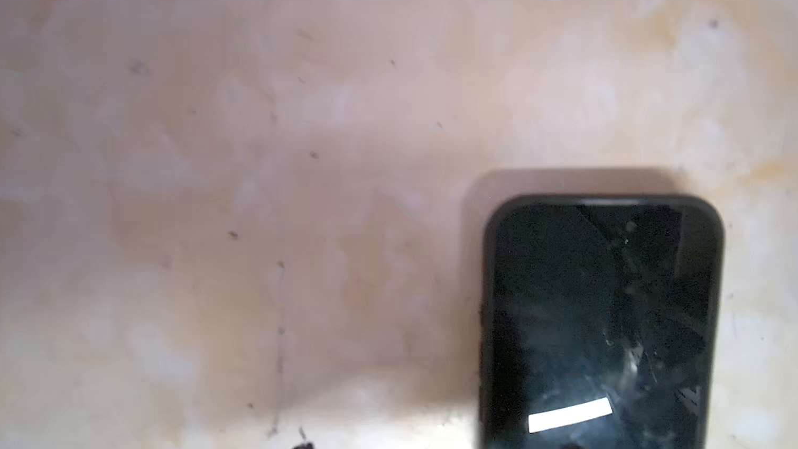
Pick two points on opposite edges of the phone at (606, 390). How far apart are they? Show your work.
True span: about 7.6 cm
Endpoints: (481, 388), (708, 393)
Apparent span = sqrt((708 - 481)^2 + (393 - 388)^2) = 227 px
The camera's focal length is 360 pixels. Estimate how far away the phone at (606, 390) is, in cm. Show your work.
Depth = focal length * true span / apparent span = 360 * 7.6 / 227 = 12.1 cm
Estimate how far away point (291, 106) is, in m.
0.11
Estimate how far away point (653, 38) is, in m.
0.12
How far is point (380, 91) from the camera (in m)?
0.11
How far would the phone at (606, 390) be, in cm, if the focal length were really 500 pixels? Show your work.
Depth = focal length * true span / apparent span = 500 * 7.6 / 227 = 16.7 cm
